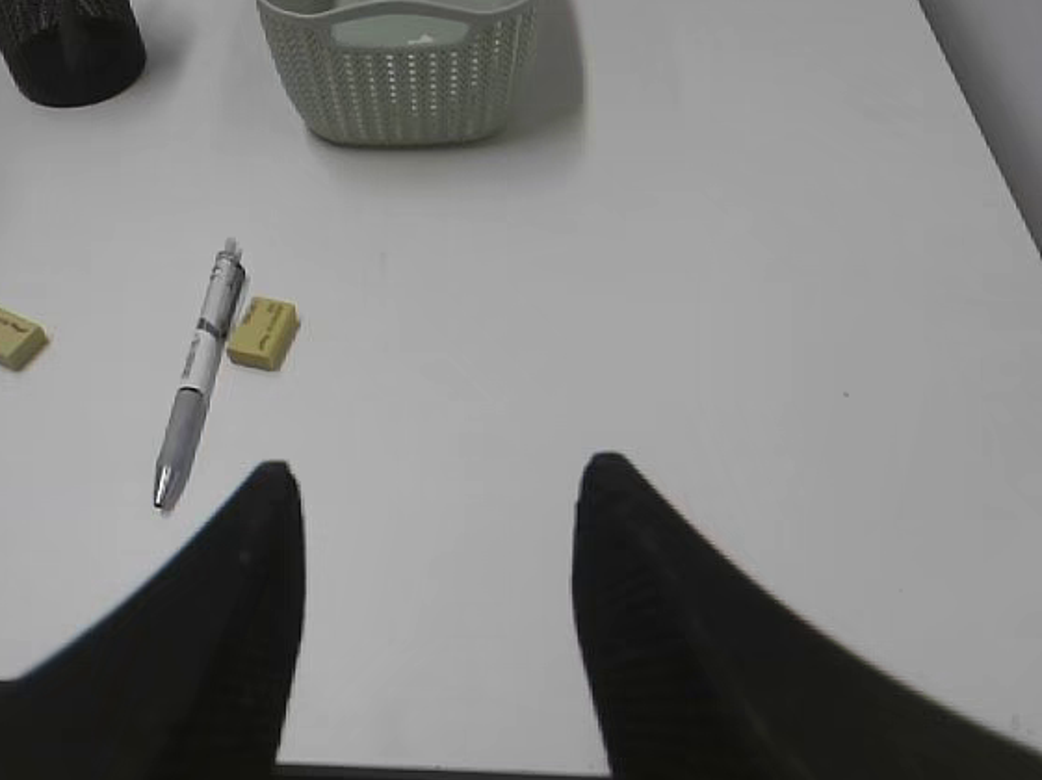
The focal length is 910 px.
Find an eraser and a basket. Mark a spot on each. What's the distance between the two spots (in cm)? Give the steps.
Eraser: at (8, 338), depth ≈ 40.7 cm
Basket: at (416, 51), depth ≈ 43.5 cm
Difference in the image plane ≈ 22.6 cm
Depth difference = 43.5 - 40.7 = 2.8 cm
Straight-line distance = sqrt(difference in the image plane^2 + depth difference^2) = sqrt(22.6^2 + 2.8^2) = 22.8 cm
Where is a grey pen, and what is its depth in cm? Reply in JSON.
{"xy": [190, 409], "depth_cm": 38.6}
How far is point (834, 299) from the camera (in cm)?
42.6
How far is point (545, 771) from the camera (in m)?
0.305
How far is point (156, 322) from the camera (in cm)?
42.6
